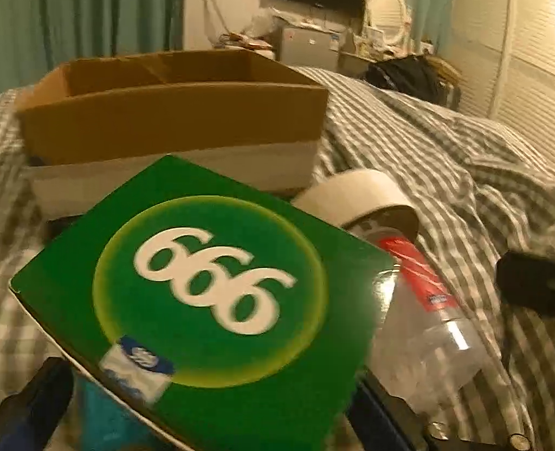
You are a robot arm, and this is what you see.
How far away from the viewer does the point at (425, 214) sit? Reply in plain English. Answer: Maybe 0.295m.
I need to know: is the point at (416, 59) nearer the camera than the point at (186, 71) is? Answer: no
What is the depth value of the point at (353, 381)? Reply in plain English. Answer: I'd say 0.069m.
